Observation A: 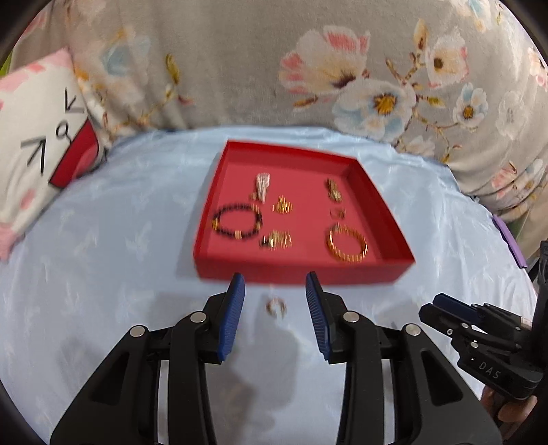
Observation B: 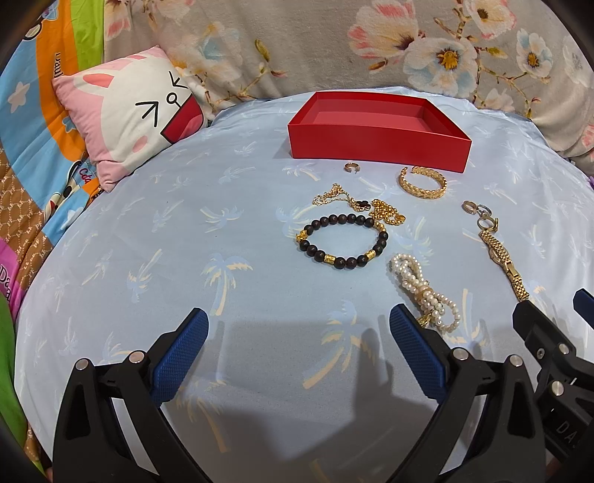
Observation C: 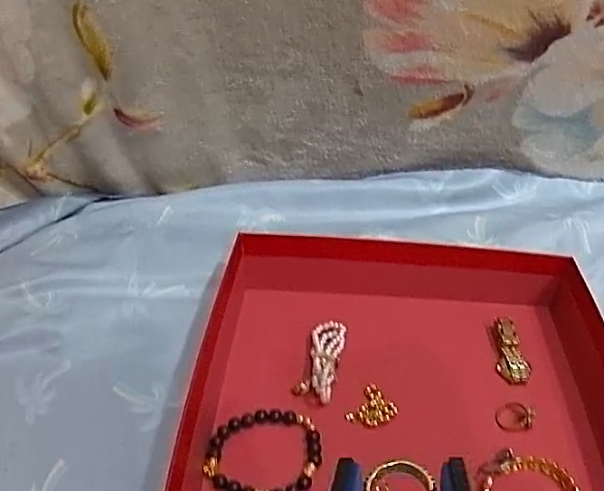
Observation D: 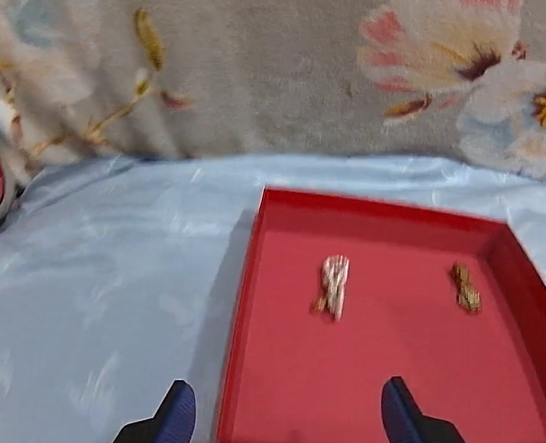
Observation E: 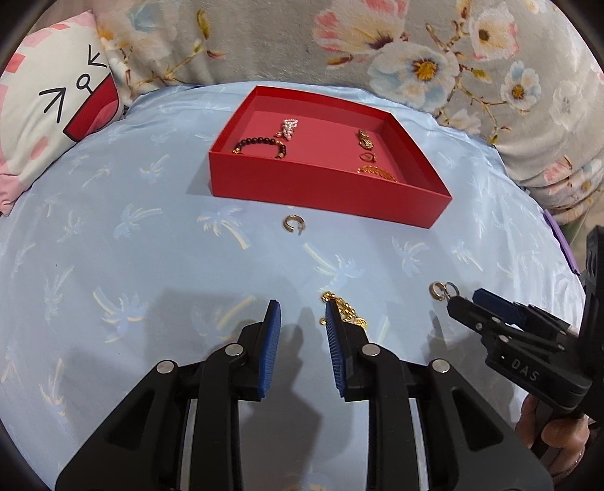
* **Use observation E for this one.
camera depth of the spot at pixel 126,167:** 21.7 cm
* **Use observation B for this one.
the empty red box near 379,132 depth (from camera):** 23.9 cm
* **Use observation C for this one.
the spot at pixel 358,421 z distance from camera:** 31.0 cm
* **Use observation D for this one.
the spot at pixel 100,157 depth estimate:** 45.6 cm
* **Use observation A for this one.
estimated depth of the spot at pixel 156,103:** 35.5 cm
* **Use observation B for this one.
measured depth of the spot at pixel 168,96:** 40.8 cm
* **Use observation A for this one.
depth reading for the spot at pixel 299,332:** 18.1 cm
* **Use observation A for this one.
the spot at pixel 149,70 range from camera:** 28.8 cm
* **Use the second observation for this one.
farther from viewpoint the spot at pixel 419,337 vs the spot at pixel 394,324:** the spot at pixel 394,324
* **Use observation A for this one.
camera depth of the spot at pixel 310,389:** 14.0 cm
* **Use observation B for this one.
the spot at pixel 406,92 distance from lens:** 45.3 cm
